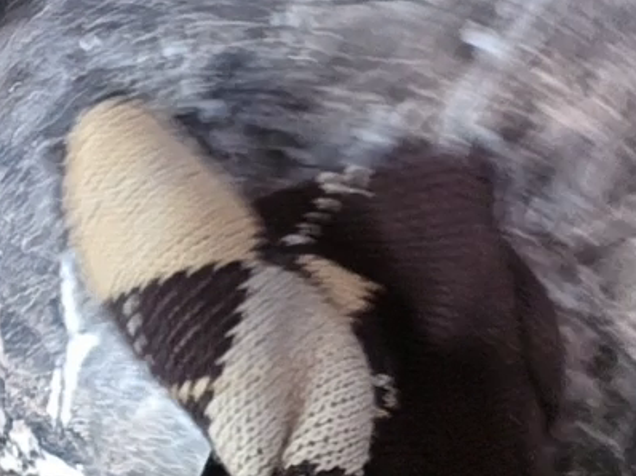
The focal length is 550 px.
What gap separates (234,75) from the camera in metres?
0.118

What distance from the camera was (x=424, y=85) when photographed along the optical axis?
10.2cm

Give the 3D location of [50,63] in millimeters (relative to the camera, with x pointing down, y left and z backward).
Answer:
(-52, 79, -143)

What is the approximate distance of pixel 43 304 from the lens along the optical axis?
138 mm

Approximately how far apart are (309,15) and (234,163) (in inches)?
1.43

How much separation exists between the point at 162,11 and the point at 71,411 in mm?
109

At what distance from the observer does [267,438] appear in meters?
0.065

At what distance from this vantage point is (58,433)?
13.5 cm

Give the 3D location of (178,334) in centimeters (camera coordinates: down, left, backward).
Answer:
(1.3, 1.9, -7.1)

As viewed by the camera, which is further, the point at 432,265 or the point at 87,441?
the point at 87,441

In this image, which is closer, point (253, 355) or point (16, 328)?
point (253, 355)

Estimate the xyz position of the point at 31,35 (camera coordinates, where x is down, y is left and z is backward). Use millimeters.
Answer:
(-64, 89, -148)

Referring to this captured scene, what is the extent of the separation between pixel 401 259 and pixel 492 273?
1.5 centimetres

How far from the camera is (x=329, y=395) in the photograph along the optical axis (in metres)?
0.070

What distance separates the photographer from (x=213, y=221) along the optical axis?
77 mm

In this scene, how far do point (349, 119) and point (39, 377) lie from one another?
0.364 ft

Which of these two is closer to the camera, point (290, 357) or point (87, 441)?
point (290, 357)

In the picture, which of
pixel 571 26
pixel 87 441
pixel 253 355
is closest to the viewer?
pixel 253 355

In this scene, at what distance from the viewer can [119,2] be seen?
0.438ft

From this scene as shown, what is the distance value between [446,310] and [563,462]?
38mm

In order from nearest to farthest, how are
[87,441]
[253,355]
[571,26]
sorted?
[253,355], [571,26], [87,441]

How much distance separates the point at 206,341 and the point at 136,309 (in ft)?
0.040

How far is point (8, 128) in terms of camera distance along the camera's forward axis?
0.489ft
